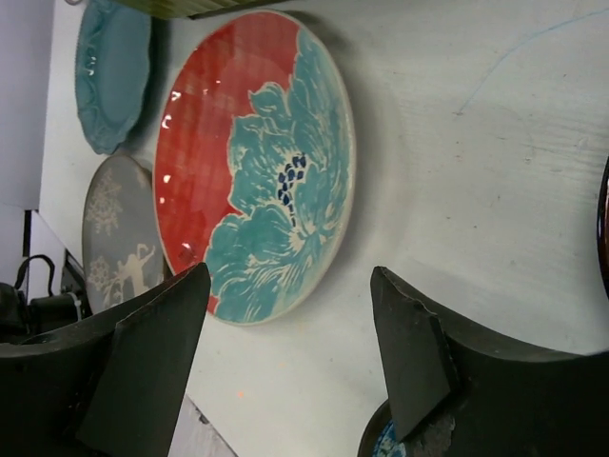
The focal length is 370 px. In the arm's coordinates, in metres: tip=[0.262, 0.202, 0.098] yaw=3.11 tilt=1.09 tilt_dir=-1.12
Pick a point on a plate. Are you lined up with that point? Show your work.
Plate: at (254, 166)
Going straight down, the gripper lands at: (391, 265)
Gap right in the image ≈ -0.104 m
Gap up in the image ≈ 0.068 m
Image right, in the arm's axes = (cos(yaw), sin(yaw)) = (cos(3.11), sin(3.11)) = (-1.000, 0.032)
Image up, in the arm's axes = (-sin(yaw), cos(yaw)) = (-0.032, -1.000)
Move = gap right · image right + gap up · image up = -0.104 · (-1.000, 0.032) + 0.068 · (-0.032, -1.000) = (0.102, -0.071) m
Goal = tip + move = (0.262, 0.202) + (0.102, -0.071) = (0.364, 0.131) m
Length of the move = √(0.102² + (-0.071)²) = 0.124 m
Lined up (within 0.02 m)? 0.124 ≥ 0.02, so no
